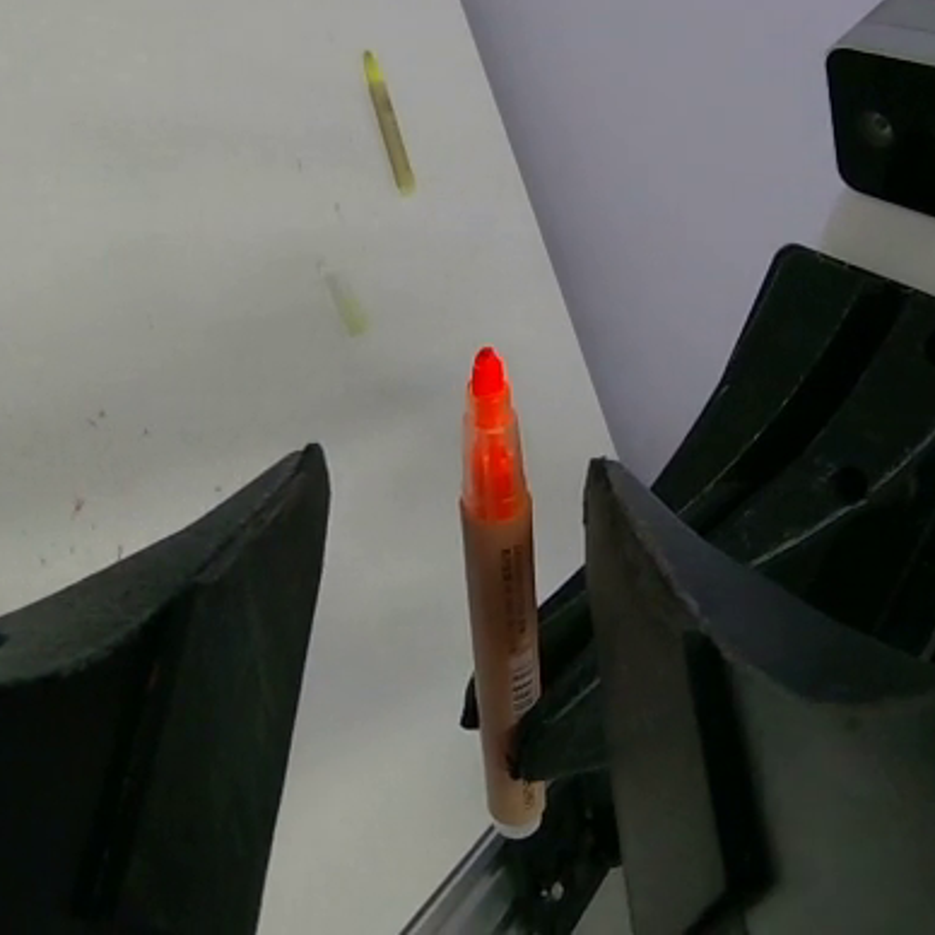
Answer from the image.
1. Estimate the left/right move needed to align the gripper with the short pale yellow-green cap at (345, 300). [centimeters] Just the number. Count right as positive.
-8
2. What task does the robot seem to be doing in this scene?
Two robot arms seem to be handling a highlighter, perhaps passing it from one gripper to the other or putting its cap on.
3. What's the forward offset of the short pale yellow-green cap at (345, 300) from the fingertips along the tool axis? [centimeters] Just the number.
31
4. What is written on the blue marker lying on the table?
The marker lying on the table is yellow, not blue, and no writing on it can be read.
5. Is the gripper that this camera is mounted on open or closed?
It is open.
